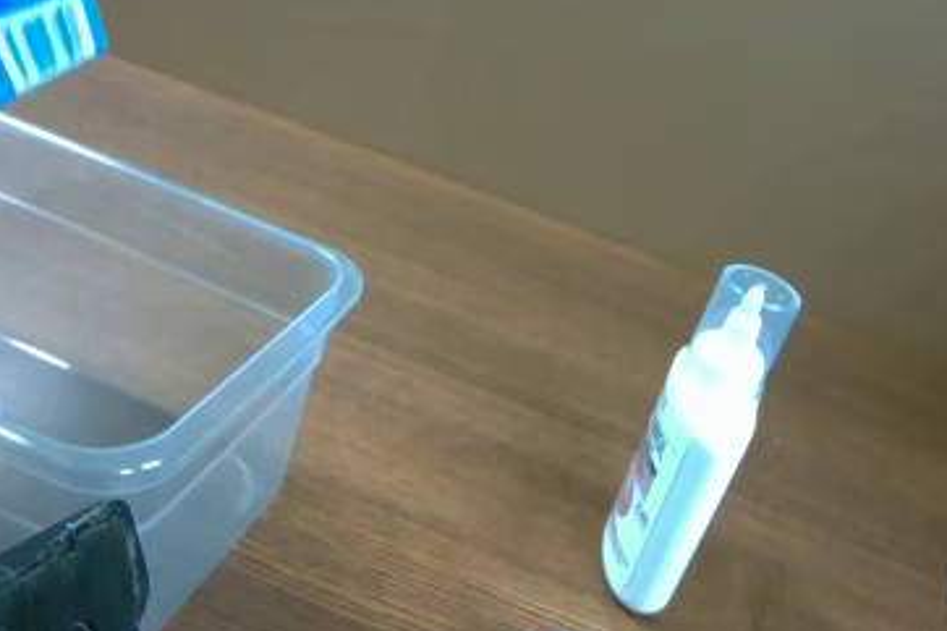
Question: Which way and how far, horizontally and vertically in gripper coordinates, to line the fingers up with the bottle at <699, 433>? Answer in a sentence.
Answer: Move 4.3 centimeters to the right and 11.4 centimeters down.

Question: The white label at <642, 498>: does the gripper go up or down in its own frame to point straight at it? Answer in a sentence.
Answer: Go down.

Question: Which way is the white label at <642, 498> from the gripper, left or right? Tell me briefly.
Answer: Right, judging by the image.

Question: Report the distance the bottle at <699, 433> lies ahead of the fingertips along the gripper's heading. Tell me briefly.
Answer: Estimated 16.9 centimeters.

